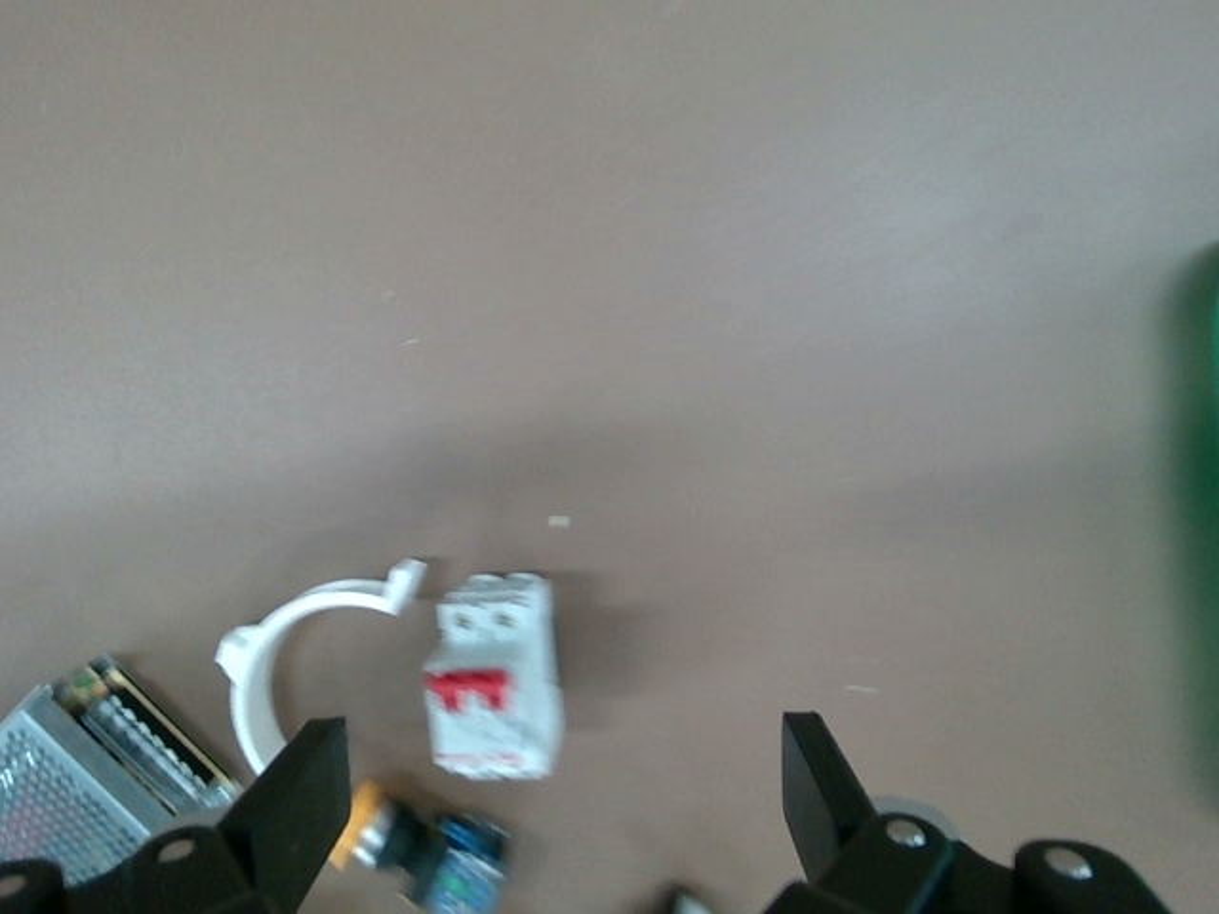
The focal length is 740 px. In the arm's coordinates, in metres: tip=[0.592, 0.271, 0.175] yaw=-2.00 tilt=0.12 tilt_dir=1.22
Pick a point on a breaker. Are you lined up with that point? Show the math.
Breaker: pixel (498, 673)
Going straight down, the gripper lands at: (632, 541)
Offset right in the image ≈ -0.046 m
Offset up in the image ≈ -0.036 m
Image right, in the arm's axes = (cos(yaw), sin(yaw)) = (cos(-2.00), sin(-2.00)) = (-0.416, -0.909)
Image up, in the arm's axes = (-sin(yaw), cos(yaw)) = (0.909, -0.416)
Move = offset right * image right + offset up * image up = -0.046 * (-0.416, -0.909) + (-0.036) * (0.909, -0.416) = (-0.014, 0.057) m
New position = tip + move = (0.592, 0.271) + (-0.014, 0.057) = (0.578, 0.328) m
Length of the move = sqrt((-0.014)^2 + 0.057^2) = 0.059 m
Lined up (within 0.02 m)? 0.059 >= 0.02, so no
